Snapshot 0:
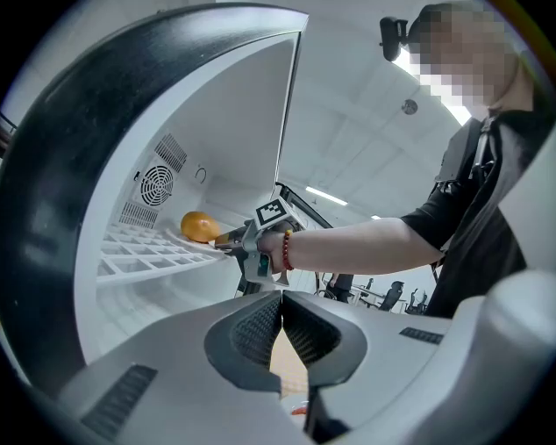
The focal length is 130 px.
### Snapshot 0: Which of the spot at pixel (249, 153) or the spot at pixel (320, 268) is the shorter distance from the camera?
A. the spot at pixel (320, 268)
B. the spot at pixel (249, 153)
A

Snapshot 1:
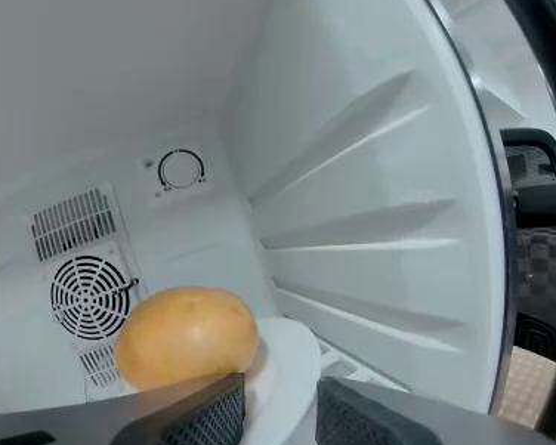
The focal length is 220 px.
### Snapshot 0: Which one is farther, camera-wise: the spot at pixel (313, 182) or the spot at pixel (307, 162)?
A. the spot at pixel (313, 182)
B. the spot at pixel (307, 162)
A

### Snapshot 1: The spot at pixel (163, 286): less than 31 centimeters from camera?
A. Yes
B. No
A

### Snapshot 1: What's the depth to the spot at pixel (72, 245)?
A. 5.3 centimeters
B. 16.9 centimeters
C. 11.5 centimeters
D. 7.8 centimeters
B

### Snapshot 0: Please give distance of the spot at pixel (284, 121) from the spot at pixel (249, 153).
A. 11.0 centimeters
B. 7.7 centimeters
A

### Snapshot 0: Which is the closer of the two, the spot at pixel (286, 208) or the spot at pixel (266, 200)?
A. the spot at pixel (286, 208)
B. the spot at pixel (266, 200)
A

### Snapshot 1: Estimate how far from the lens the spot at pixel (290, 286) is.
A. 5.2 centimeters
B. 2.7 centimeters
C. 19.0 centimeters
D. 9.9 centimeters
C

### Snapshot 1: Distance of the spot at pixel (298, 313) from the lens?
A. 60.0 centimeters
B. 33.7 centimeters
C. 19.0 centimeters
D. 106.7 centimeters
C

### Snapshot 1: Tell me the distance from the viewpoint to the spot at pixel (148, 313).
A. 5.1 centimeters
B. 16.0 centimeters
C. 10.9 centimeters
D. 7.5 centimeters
C

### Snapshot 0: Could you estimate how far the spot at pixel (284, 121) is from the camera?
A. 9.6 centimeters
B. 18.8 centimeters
B

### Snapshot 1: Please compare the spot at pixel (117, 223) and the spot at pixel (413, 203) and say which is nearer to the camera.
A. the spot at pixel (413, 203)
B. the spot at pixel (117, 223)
A

